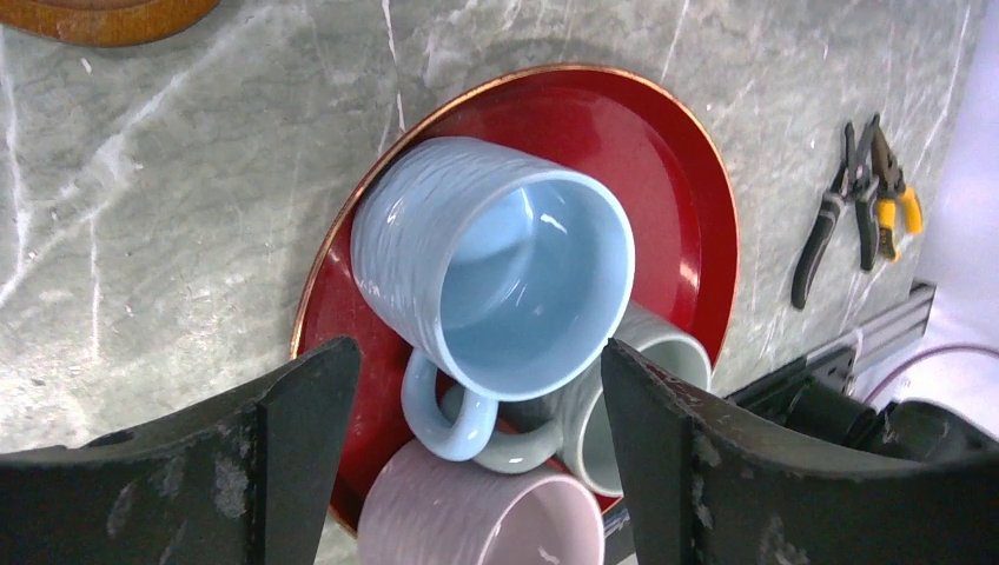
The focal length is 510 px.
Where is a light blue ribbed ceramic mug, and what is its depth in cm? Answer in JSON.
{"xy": [494, 241], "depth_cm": 25.2}
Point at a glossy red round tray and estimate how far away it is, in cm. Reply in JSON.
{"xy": [581, 114], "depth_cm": 27.8}
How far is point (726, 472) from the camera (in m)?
0.07
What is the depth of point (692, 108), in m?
0.32
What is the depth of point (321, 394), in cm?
11.8
